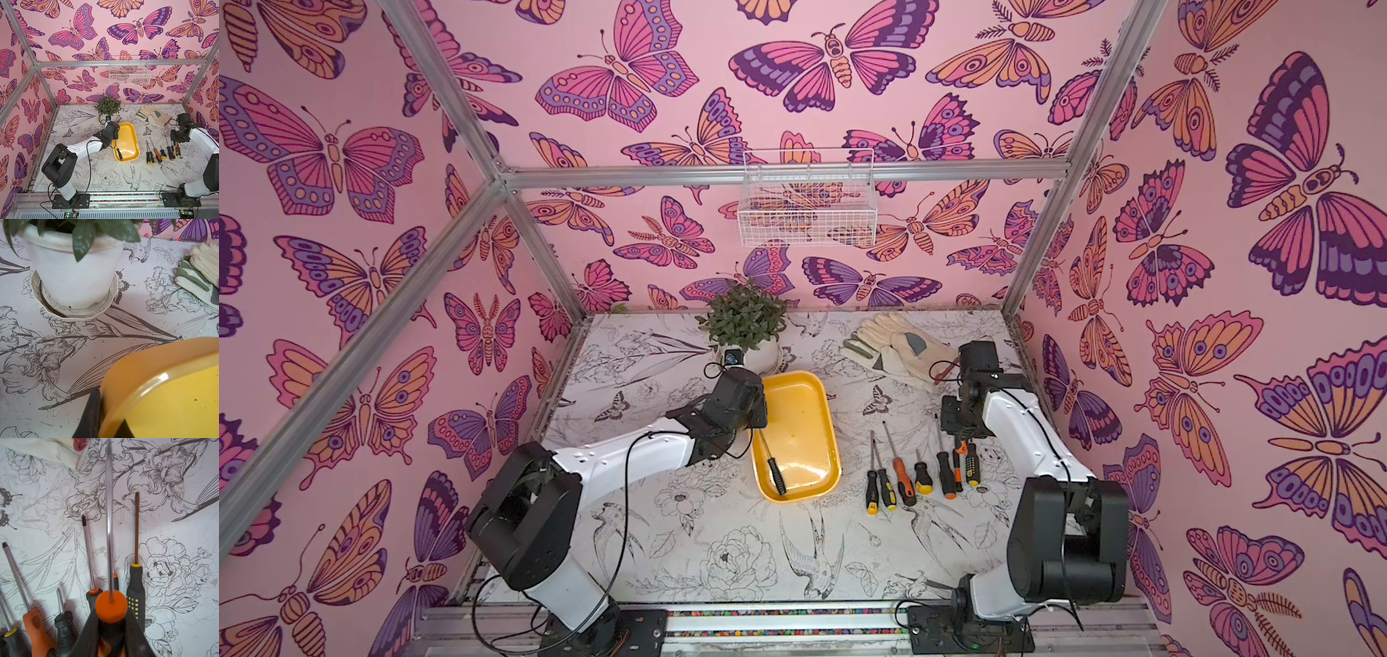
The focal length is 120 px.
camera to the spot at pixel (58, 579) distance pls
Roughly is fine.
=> 7 inches
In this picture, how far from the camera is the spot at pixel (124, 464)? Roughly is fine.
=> 7 inches
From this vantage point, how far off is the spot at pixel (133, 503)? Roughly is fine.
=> 7 inches
